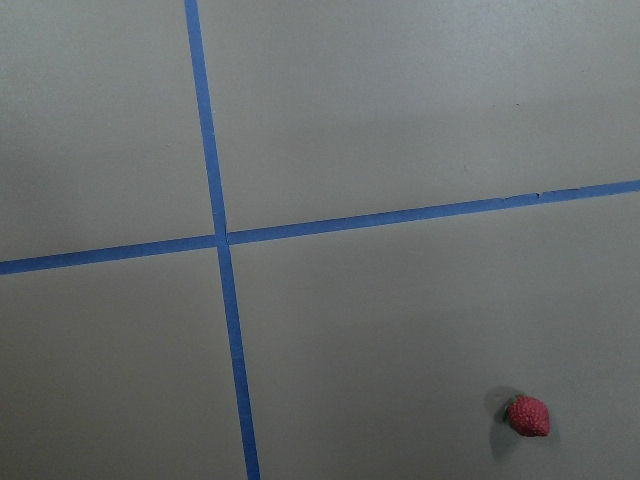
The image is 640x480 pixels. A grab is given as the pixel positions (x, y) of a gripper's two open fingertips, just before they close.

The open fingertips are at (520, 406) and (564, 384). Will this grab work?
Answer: No

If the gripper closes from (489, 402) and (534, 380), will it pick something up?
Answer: No

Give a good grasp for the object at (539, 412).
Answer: [[504, 439], [537, 384]]

